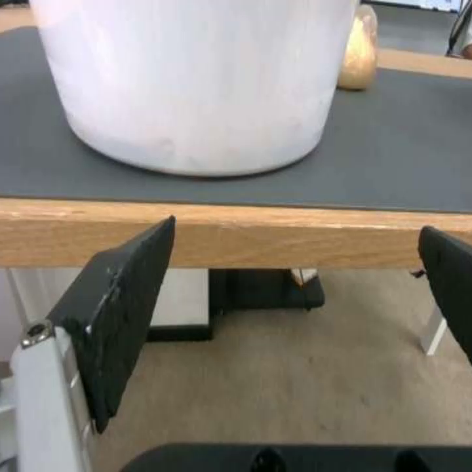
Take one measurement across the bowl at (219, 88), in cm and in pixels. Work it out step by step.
Physical size: about 18.1 cm
Edges: (56, 88), (335, 88)
Size in pixels = 335 - 56 = 279 px
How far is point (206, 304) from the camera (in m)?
1.08
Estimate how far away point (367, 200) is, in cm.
20.1
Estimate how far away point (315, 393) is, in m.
1.03
